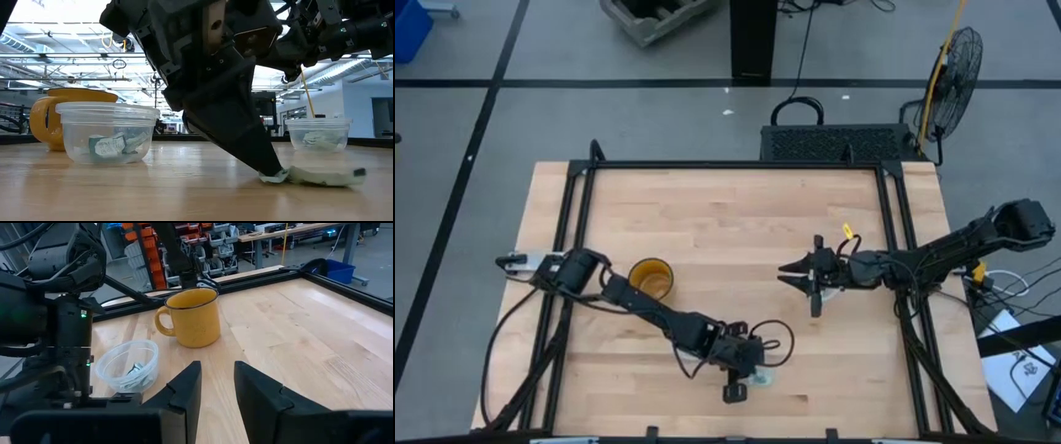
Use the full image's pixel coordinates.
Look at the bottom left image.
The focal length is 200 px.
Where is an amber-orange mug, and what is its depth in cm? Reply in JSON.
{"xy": [191, 314], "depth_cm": 36.5}
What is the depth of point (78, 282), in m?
0.215
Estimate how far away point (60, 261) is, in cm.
21.3
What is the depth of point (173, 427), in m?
0.042
